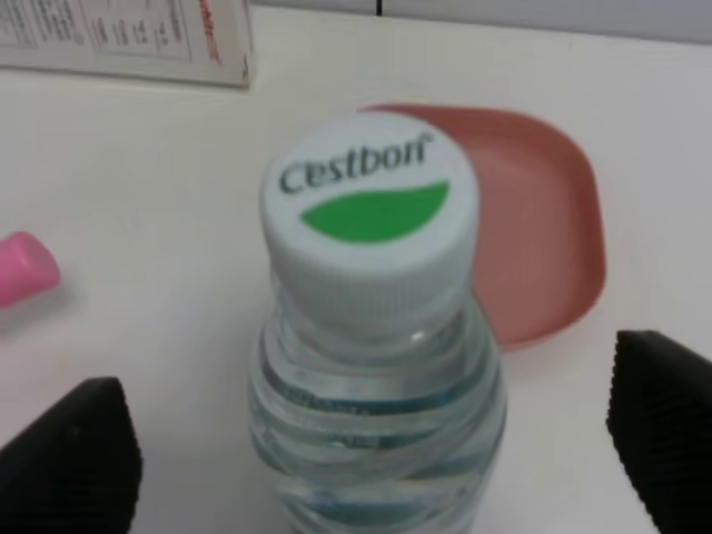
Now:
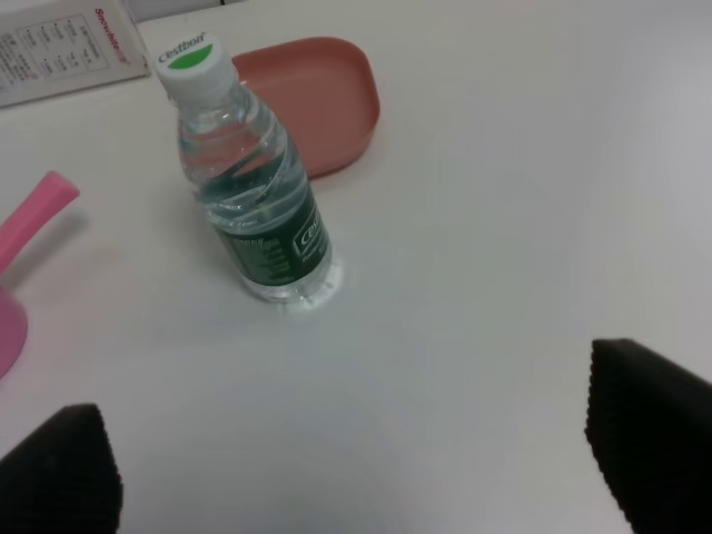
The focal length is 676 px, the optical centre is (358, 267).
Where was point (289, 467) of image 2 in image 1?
out of view
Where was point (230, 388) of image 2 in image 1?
out of view
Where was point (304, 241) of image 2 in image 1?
out of view
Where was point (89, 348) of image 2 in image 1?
out of view
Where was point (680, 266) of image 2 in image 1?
out of view
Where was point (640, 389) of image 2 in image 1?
on the gripper
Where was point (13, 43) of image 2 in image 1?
out of view
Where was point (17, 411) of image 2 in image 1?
out of view
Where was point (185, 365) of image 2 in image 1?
out of view
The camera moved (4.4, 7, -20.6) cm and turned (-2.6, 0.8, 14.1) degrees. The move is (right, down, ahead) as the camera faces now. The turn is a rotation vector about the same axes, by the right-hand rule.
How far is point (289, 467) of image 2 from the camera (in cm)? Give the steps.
Same point in image 1: out of view, so can't triangulate
Estimated depth ≈ 32.2 cm
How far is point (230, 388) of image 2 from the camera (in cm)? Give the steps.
Same point in image 1: out of view, so can't triangulate
Estimated depth ≈ 35.3 cm
